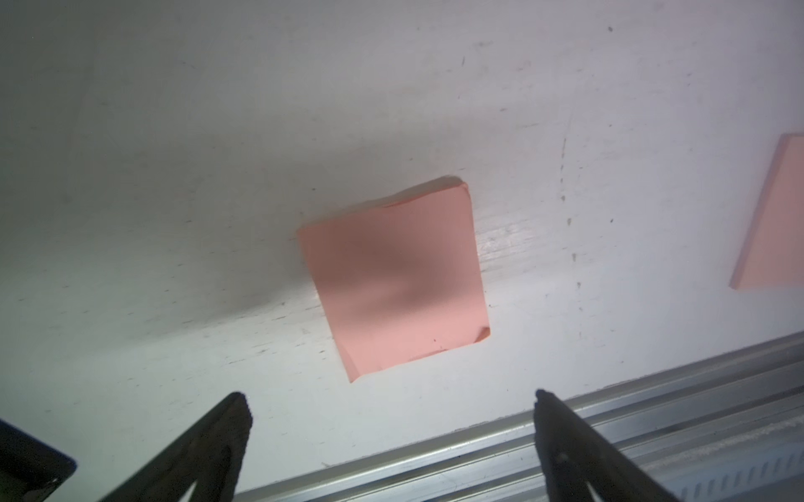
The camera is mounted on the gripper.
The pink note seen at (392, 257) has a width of 7.8 cm.
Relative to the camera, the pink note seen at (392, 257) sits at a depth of 13.2 cm.
